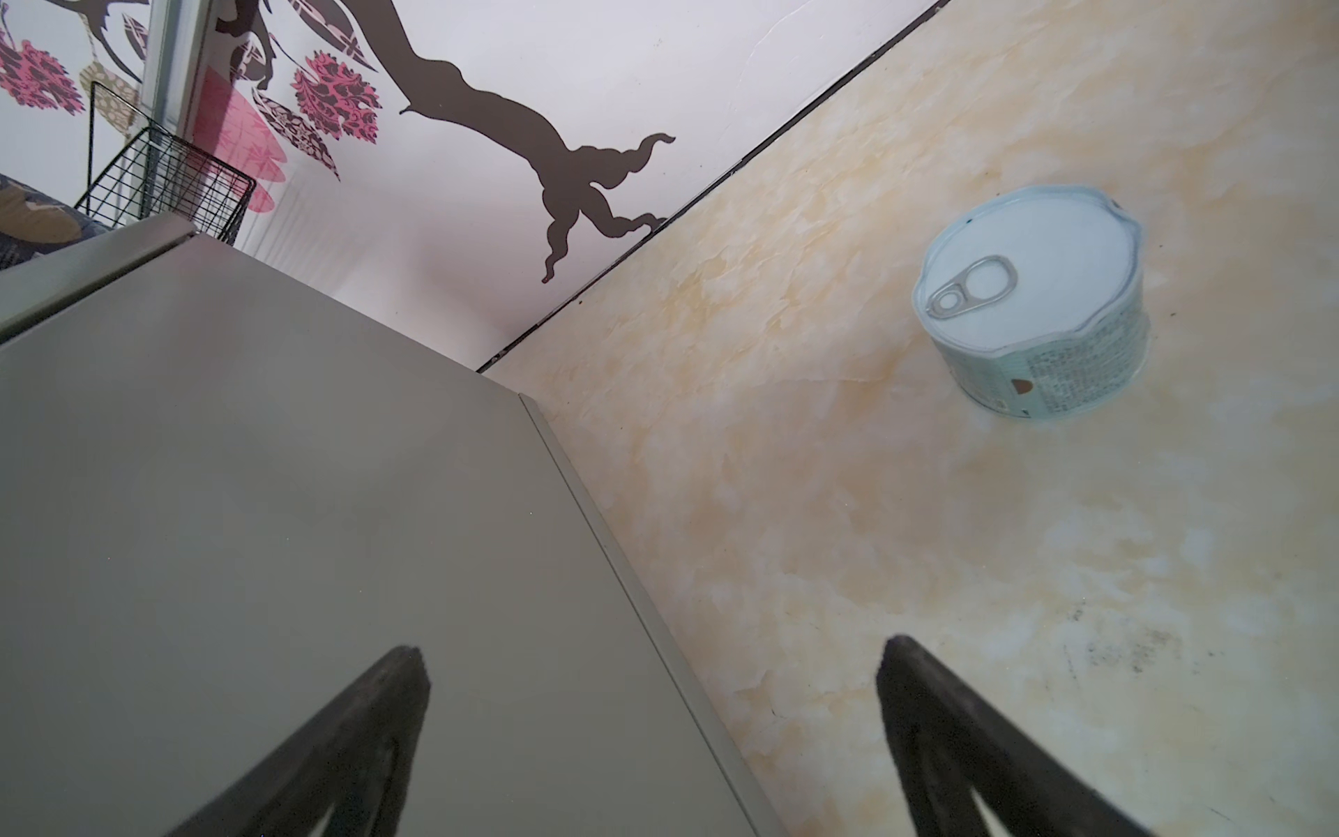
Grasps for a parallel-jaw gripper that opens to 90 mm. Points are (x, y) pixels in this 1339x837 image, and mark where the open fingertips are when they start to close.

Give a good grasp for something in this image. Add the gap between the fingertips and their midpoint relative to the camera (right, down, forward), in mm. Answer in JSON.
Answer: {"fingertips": [[918, 346], [1174, 260]], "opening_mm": 90, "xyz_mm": [168, -36, 207]}

